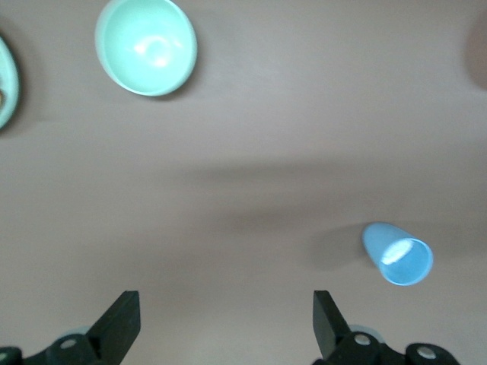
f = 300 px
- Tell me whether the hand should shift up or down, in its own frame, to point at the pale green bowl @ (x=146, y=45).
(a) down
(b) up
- (b) up
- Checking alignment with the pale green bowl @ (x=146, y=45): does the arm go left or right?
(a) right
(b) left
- (b) left
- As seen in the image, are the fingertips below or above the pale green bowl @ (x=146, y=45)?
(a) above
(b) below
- (b) below
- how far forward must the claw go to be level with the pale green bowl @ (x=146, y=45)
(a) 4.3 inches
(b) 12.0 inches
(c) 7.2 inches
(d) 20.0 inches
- (b) 12.0 inches
